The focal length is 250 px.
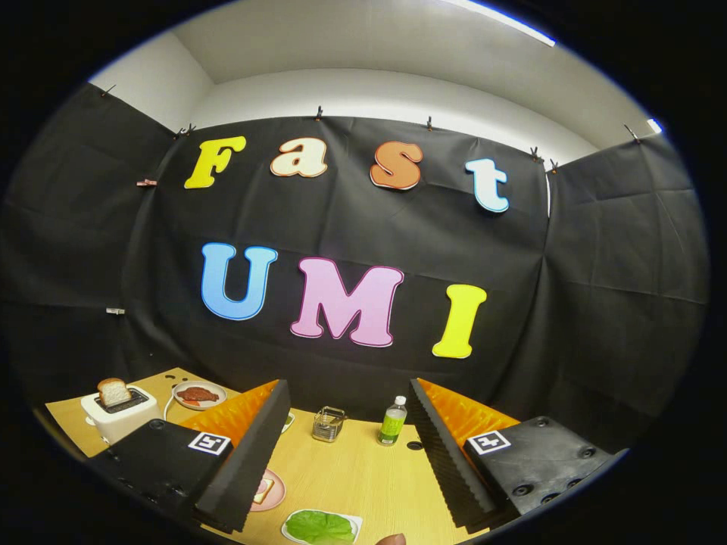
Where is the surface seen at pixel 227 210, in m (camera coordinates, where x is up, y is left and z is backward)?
(0.282, 0.525, -0.838)

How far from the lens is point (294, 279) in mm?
812

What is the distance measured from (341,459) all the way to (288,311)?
0.57 metres

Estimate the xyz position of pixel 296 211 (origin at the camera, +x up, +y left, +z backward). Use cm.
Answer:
(24.7, 23.3, -82.6)

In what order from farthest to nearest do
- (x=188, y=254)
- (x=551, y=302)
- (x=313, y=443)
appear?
(x=188, y=254) > (x=551, y=302) > (x=313, y=443)

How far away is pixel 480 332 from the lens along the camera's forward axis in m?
0.79

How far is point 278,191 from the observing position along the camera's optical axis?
2.734 ft

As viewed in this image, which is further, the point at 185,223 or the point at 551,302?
the point at 185,223

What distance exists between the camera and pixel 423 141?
836 millimetres

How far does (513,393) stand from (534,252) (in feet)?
2.11

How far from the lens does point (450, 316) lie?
0.80m

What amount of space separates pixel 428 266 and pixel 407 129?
64.8cm

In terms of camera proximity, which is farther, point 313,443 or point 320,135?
point 320,135

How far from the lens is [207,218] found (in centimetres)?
84.1

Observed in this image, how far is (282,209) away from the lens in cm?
82.8

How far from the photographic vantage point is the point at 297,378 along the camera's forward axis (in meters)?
0.80

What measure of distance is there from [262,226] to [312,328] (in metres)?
0.45

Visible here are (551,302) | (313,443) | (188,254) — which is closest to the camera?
(313,443)

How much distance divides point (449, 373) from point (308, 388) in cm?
51.3

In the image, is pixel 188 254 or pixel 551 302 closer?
pixel 551 302

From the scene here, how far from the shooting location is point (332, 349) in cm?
79.6

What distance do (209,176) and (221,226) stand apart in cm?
30.2

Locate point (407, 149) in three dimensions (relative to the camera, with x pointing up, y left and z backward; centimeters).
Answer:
(54.5, -17.4, -83.8)
